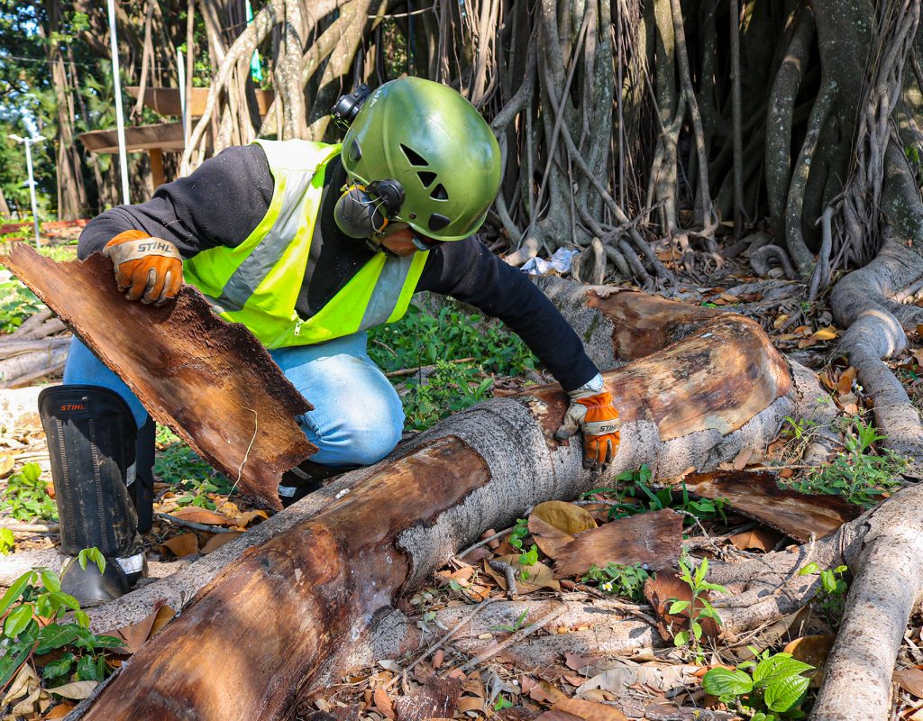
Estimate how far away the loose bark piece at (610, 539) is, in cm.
214.3
